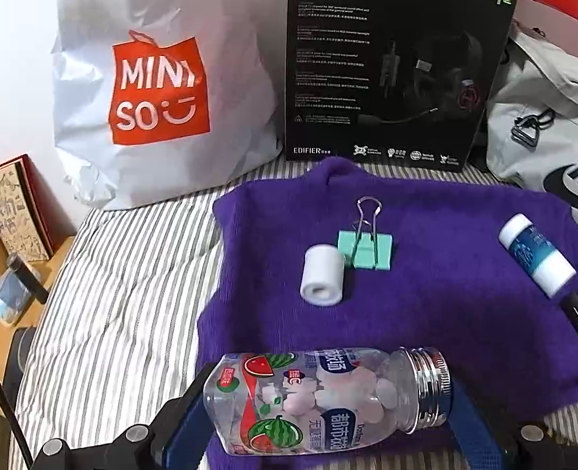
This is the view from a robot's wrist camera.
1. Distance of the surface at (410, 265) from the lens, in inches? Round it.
10 inches.
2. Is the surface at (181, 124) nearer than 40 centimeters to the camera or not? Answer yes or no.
Yes.
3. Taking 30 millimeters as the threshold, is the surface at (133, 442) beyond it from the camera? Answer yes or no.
Yes.
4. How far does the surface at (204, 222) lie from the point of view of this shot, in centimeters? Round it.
30 centimeters.
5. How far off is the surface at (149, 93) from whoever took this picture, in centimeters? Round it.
21 centimeters.
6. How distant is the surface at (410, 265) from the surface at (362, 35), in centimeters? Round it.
21 centimeters.
